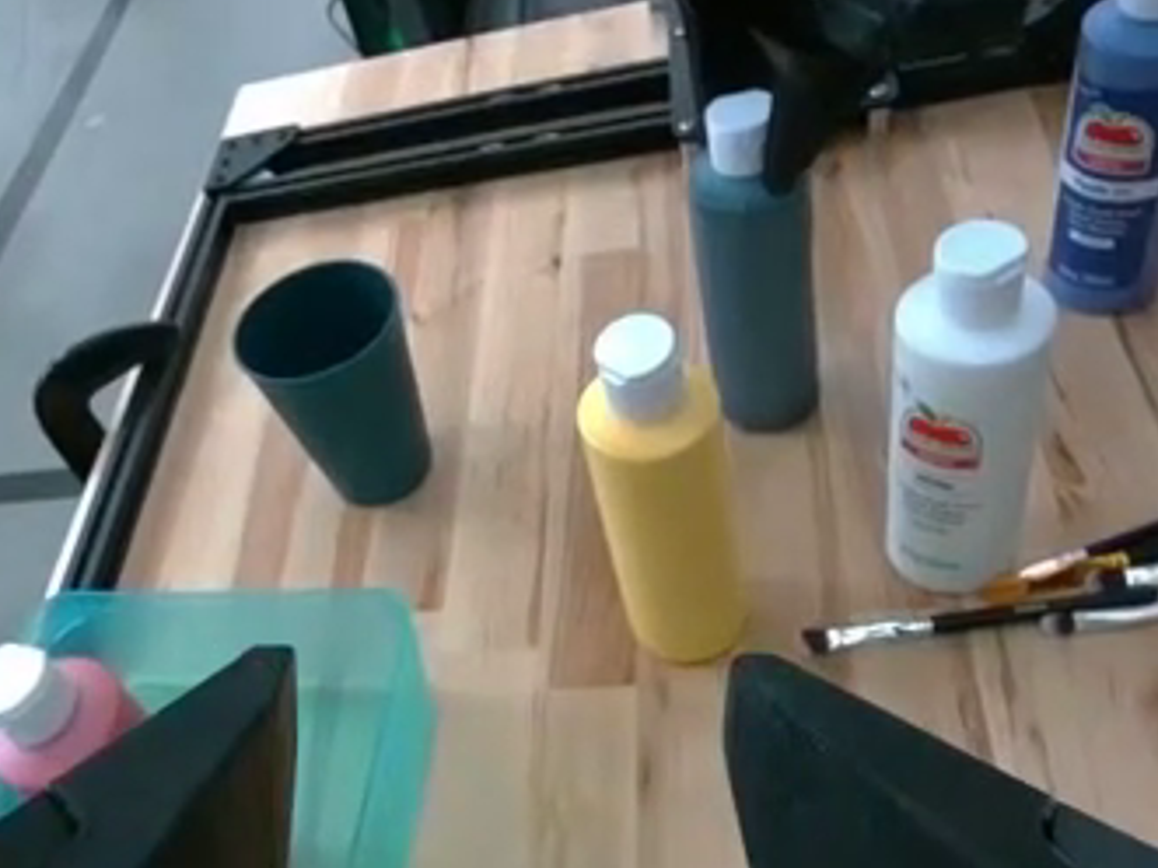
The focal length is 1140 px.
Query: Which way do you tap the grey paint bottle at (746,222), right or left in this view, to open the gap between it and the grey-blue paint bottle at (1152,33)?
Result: left
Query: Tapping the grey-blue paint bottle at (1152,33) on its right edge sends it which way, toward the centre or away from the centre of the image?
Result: toward the centre
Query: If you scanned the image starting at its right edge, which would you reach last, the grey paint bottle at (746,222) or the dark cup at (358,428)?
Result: the dark cup
